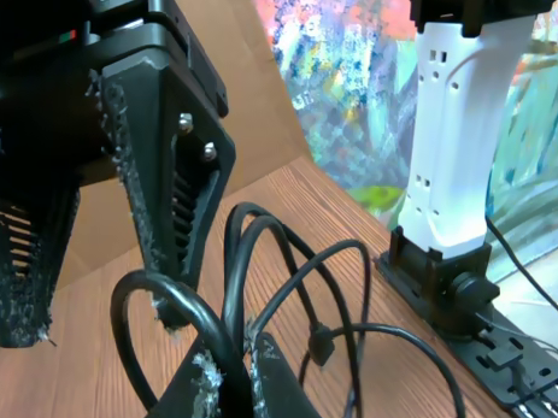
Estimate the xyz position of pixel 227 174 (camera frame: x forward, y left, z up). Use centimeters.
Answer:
(15.8, 2.1, 1.4)

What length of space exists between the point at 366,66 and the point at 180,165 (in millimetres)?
853

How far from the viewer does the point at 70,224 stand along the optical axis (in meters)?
0.166

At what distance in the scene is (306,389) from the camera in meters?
0.496

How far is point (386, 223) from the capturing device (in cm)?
116.0

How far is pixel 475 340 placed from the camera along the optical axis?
44.1cm

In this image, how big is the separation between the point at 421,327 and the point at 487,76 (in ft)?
1.089

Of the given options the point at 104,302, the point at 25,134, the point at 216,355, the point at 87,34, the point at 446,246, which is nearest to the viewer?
the point at 216,355

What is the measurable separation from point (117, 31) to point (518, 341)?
18.69 inches

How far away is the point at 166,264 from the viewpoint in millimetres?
117

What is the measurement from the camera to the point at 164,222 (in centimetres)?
11.6

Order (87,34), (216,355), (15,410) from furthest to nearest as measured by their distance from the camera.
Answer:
(15,410) > (87,34) > (216,355)

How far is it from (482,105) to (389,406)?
1.100ft

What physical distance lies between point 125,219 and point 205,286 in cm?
28.2

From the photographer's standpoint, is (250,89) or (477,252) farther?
(250,89)

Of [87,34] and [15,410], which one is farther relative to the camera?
[15,410]

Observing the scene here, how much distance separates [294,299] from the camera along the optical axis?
615 millimetres

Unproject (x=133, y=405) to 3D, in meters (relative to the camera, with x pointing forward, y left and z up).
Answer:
(0.566, 0.219, -0.295)

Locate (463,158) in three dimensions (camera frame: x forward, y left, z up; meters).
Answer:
(0.316, -0.142, 0.039)

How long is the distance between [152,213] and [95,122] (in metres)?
0.052

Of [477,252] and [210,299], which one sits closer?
[477,252]

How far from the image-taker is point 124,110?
11.4 centimetres

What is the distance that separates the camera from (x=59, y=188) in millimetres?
165
